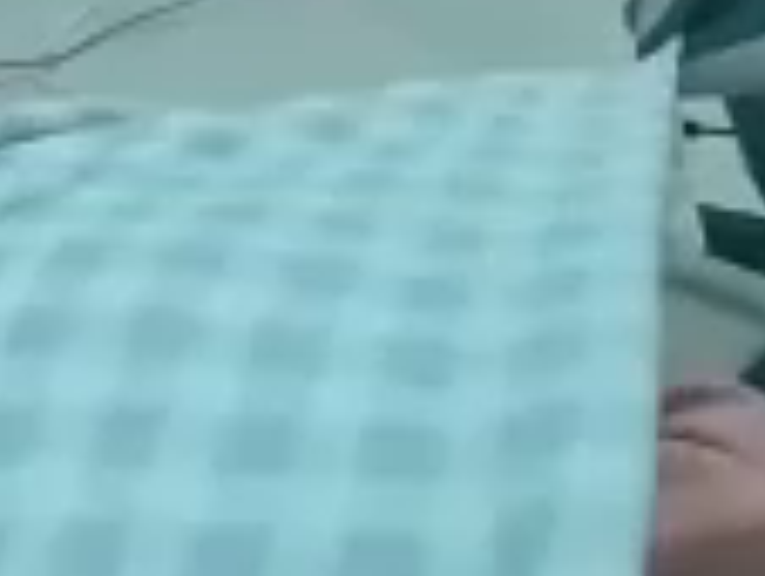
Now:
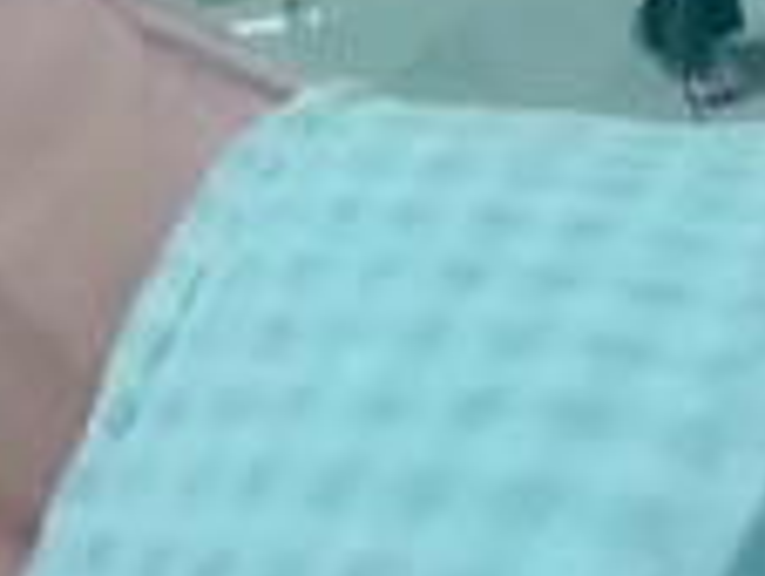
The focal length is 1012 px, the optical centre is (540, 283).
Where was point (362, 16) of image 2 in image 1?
out of view
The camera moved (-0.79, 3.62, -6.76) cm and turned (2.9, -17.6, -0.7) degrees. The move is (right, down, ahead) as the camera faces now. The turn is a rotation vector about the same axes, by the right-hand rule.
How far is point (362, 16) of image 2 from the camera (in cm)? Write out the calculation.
Same point in image 1: out of view, so can't triangulate
Depth by eye ≈ 183.7 cm
